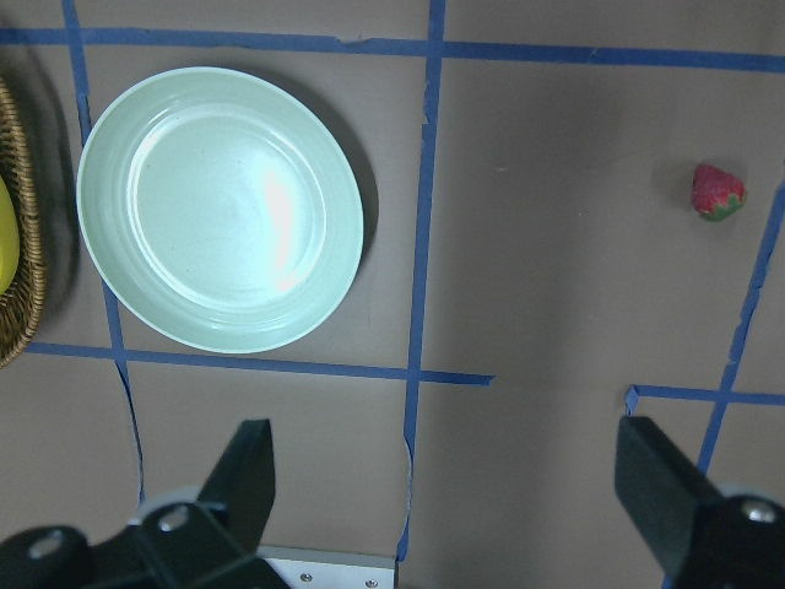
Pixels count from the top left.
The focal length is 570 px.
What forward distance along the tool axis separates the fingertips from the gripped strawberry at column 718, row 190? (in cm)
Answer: To be level with the gripped strawberry at column 718, row 190, the gripper must still advance 21.8 centimetres.
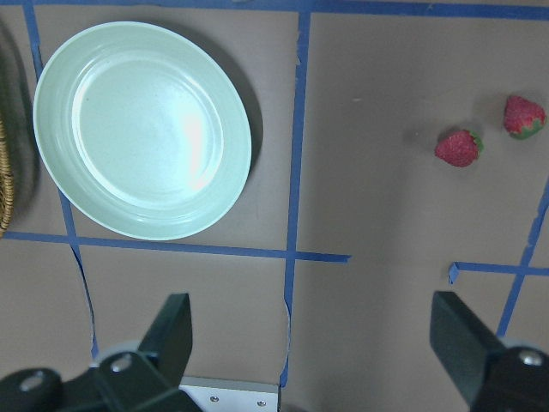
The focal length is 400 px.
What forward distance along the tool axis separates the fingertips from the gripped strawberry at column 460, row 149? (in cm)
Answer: To be level with the gripped strawberry at column 460, row 149, the gripper must still advance 19.2 centimetres.
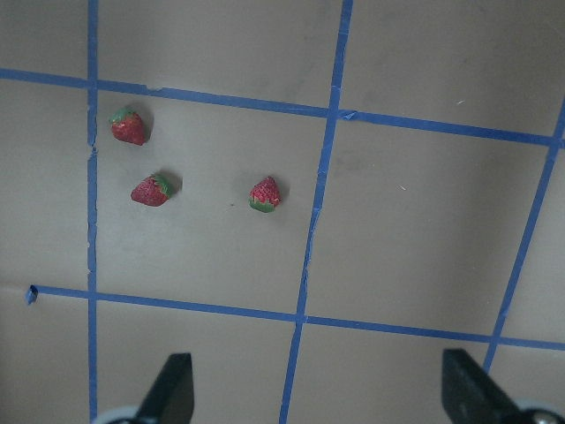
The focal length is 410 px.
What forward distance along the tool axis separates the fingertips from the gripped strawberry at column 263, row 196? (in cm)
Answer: To be level with the gripped strawberry at column 263, row 196, the gripper must still advance 25.4 centimetres.
